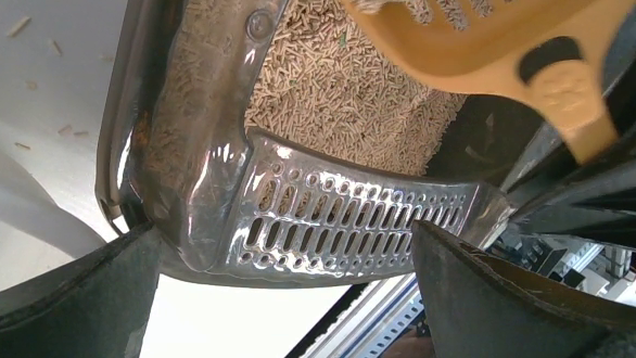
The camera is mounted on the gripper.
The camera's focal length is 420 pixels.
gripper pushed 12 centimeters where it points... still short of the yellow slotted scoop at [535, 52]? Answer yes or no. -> No
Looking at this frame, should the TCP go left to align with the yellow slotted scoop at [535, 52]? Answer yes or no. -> No
